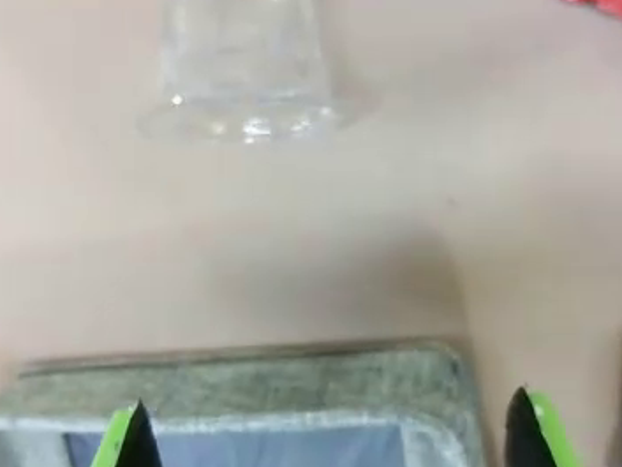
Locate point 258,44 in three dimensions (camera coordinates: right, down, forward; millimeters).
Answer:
(-26, -94, 312)

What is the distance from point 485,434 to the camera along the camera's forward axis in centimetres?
31.2

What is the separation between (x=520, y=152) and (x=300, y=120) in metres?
0.107

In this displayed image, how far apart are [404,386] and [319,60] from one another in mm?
158

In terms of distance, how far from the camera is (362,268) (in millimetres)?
316

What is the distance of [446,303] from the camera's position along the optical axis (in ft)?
1.010

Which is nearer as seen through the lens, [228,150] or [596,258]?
[596,258]

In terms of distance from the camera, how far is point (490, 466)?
0.313 meters

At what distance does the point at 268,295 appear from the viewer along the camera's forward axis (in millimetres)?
330

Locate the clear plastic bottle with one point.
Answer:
(242, 13)

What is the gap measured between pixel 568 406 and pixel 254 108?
217mm

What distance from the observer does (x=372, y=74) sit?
0.987 feet

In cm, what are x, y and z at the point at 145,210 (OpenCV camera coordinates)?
(-9.0, -1.3, 34.2)

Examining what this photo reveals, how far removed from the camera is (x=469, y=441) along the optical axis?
0.244 m

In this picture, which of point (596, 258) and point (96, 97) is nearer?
point (596, 258)

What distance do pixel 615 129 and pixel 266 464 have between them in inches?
9.82

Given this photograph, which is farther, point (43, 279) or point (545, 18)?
point (43, 279)

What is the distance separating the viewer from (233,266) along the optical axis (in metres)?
0.333
